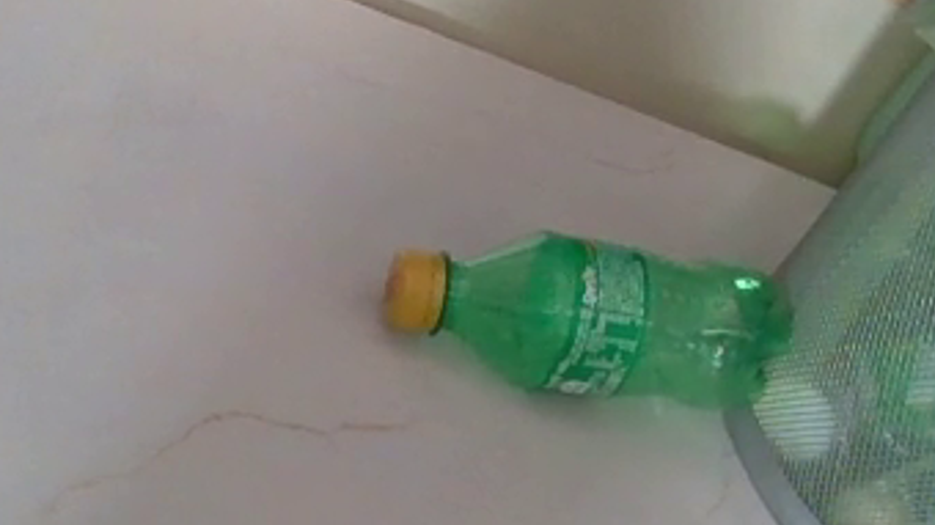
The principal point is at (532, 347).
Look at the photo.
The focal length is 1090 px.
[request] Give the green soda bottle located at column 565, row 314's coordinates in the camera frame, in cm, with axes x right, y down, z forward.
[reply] (1.2, -1.2, 39.9)
